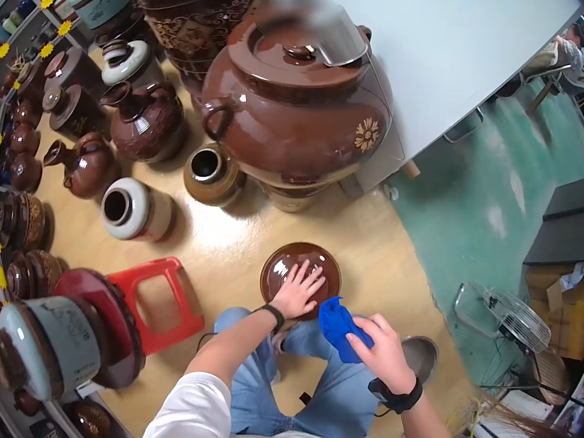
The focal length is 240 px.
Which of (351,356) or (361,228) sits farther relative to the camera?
(361,228)

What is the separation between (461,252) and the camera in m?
0.927

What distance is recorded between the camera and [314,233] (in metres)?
0.983

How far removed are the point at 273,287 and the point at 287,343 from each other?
0.841ft

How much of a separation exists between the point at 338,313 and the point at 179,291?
2.281 feet

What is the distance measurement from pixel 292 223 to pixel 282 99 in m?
0.647

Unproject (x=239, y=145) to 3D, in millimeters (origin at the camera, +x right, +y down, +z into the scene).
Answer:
(-97, -137, 424)

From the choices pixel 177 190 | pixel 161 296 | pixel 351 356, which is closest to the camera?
pixel 351 356

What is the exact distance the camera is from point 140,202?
69.2 centimetres

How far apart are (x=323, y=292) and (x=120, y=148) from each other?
35.01 inches

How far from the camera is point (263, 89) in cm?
34.9

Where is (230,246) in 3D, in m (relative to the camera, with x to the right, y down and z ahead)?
(-0.250, 0.112, 0.957)

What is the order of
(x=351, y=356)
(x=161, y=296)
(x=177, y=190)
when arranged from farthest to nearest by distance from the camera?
(x=177, y=190), (x=161, y=296), (x=351, y=356)

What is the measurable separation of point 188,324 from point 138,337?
37.4cm

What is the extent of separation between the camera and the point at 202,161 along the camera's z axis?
2.186ft

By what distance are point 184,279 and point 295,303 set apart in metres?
0.598

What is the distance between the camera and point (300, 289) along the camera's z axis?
1.816 ft

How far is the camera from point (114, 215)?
0.635m

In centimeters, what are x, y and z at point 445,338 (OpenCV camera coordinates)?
(75.5, 58.2, 89.1)

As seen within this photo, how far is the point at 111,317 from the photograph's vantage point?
1.463 feet

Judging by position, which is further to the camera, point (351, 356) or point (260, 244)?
point (260, 244)

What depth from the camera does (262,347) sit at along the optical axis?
584mm
